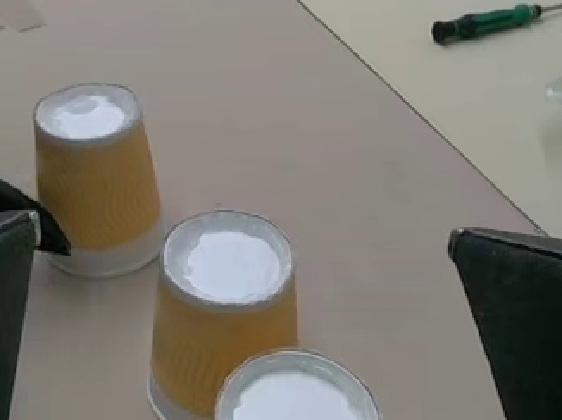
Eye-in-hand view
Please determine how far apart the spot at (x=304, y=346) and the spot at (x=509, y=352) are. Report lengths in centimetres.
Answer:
They're about 25.6 centimetres apart.
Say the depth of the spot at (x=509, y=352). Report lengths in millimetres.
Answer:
It's 91 millimetres away.
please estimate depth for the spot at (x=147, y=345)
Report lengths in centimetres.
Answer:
That's 33.5 centimetres.
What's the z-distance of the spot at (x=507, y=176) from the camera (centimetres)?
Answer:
46.4 centimetres or so.
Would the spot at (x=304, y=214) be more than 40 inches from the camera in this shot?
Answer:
No
